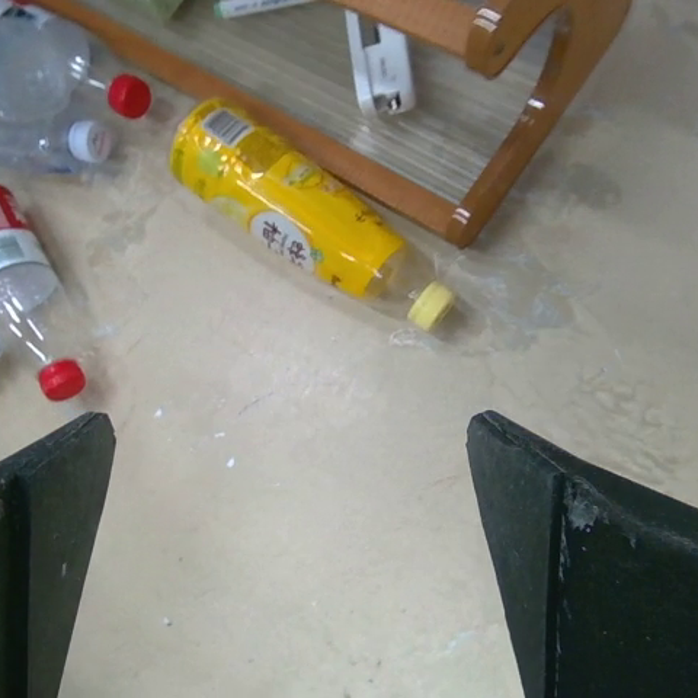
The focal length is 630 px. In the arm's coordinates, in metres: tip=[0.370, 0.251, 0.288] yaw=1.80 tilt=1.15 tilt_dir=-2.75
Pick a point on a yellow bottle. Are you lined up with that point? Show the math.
Yellow bottle: pixel (239, 166)
Going straight down, the gripper lands at: (439, 472)
Offset right in the picture ≈ -0.108 m
Offset up in the picture ≈ 0.195 m
Picture right, in the arm's axes = (cos(yaw), sin(yaw)) = (cos(1.80), sin(1.80)) = (-0.227, 0.974)
Picture up, in the arm's axes = (-sin(yaw), cos(yaw)) = (-0.974, -0.227)
Move = offset right × picture right + offset up × picture up = -0.108 × (-0.227, 0.974) + 0.195 × (-0.974, -0.227) = (-0.165, -0.149) m
New position = tip + move = (0.370, 0.251) + (-0.165, -0.149) = (0.205, 0.102) m
Distance to move = √((-0.165)² + (-0.149)²) = 0.222 m
Lined up (within 0.02 m)? 0.222 ≥ 0.02, so no
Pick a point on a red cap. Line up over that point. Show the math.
Red cap: pixel (63, 378)
Going straight down, the gripper lands at: (439, 472)
Offset right in the picture ≈ -0.261 m
Offset up in the picture ≈ 0.070 m
Picture right, in the arm's axes = (cos(yaw), sin(yaw)) = (cos(1.80), sin(1.80)) = (-0.227, 0.974)
Picture up, in the arm's axes = (-sin(yaw), cos(yaw)) = (-0.974, -0.227)
Move = offset right × picture right + offset up × picture up = -0.261 × (-0.227, 0.974) + 0.070 × (-0.974, -0.227) = (-0.009, -0.270) m
New position = tip + move = (0.370, 0.251) + (-0.009, -0.270) = (0.361, -0.019) m
Distance to move = √((-0.009)² + (-0.270)²) = 0.270 m
Lined up to begin with (within 0.02 m)? 0.270 ≥ 0.02, so no
